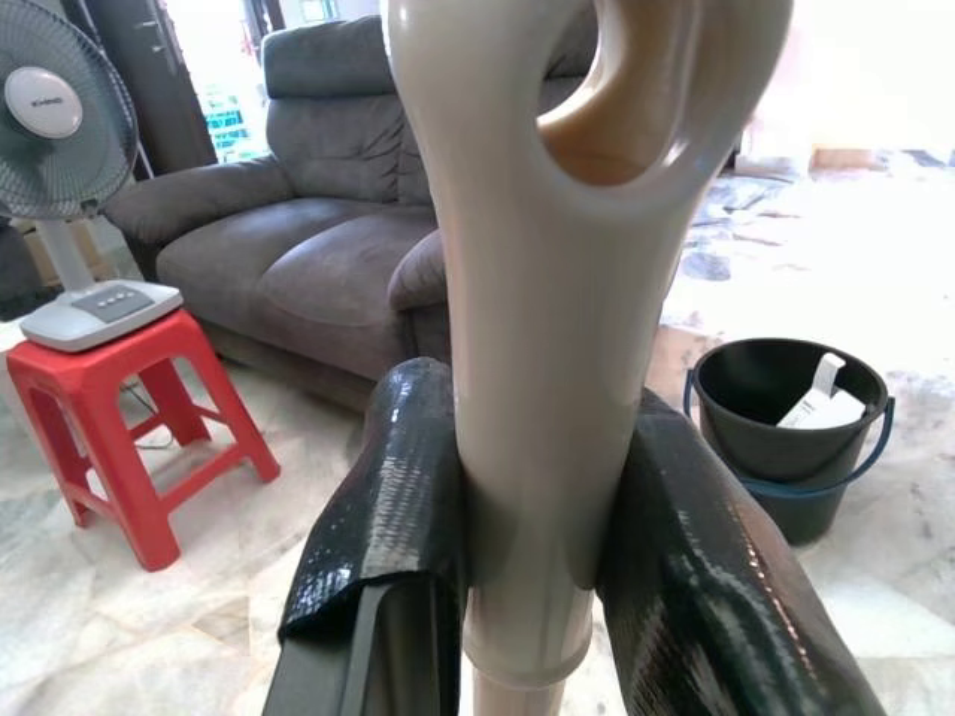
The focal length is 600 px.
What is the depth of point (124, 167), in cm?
105.1
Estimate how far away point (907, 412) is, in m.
1.18
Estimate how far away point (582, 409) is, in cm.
6.1
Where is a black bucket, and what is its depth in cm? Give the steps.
Location: (797, 473)
Edge pixels: (738, 341), (852, 481)
Size in the image = √((852 - 738)² + (481 - 341)²) = 181 px
Real size ≈ 27.8 cm
Distance from the camera = focal length × real size / size in the image = 600 × 27.8 / 181 = 92.2 cm
